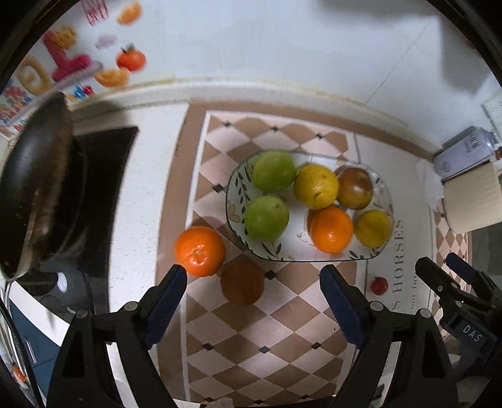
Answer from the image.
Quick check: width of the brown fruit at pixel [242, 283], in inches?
My estimate is 2.2 inches.
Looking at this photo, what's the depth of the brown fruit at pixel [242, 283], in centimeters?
20.5 centimeters or so.
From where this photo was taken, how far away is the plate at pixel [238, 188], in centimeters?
The plate at pixel [238, 188] sits about 26.0 centimeters away.
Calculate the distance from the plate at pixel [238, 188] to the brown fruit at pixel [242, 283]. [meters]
About 0.125 meters apart.
